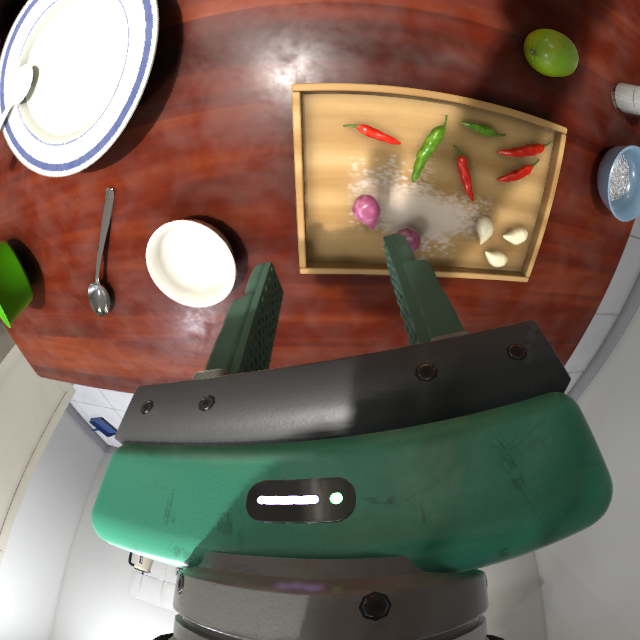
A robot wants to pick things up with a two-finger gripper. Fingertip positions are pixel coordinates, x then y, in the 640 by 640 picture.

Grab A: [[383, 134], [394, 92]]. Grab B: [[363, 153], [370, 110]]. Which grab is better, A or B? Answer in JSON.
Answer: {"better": "B", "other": "slips"}

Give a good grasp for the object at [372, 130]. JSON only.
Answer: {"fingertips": [[356, 153], [380, 107]]}

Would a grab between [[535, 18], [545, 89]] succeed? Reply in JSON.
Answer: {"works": true}

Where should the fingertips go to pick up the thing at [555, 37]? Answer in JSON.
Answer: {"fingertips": [[531, 20], [554, 87]]}

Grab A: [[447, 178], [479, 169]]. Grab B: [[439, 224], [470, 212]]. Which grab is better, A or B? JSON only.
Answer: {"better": "A", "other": "misses"}

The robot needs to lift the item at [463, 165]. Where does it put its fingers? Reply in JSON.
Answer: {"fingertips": [[447, 177], [477, 168]]}

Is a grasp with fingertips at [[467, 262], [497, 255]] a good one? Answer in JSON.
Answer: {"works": false, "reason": "misses"}

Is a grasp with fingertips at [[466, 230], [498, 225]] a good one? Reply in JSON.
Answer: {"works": true}

